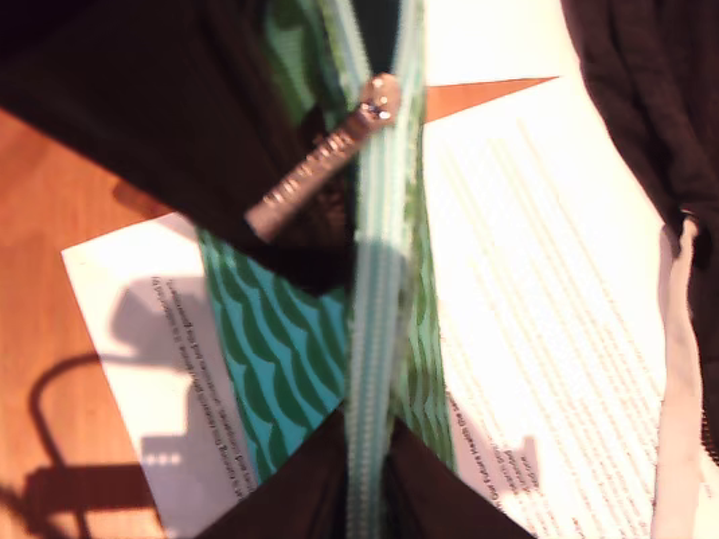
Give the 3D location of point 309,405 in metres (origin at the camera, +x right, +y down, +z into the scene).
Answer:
(-0.019, 0.051, 0.225)

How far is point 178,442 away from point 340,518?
14.1 cm

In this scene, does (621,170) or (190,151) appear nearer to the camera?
(190,151)

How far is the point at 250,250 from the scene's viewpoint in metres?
0.13

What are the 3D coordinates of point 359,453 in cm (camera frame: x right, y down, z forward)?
(0.0, 3.3, 10.7)

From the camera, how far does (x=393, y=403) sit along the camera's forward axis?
11.4cm

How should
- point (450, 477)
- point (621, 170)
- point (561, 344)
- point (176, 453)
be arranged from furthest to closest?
point (621, 170) > point (561, 344) > point (176, 453) > point (450, 477)

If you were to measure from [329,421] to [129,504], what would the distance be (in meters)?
0.14

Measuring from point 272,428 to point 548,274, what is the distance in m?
0.14

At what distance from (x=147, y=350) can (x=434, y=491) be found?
0.551 feet

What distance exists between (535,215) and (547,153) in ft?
0.10

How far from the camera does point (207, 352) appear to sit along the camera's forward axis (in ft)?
0.77

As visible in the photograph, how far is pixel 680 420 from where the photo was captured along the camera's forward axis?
0.26 metres

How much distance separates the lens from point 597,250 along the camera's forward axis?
0.27 meters

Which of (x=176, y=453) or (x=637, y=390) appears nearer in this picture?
(x=176, y=453)

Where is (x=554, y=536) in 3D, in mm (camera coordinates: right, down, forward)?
(77, 105, 237)

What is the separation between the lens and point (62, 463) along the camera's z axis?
215 mm

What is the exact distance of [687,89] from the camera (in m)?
0.29

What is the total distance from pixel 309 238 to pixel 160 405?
0.13 m

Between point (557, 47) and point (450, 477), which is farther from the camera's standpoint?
point (557, 47)

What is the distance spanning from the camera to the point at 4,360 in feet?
0.72

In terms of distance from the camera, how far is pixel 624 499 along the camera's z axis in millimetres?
246

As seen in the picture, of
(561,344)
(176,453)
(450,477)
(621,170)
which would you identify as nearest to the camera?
(450,477)
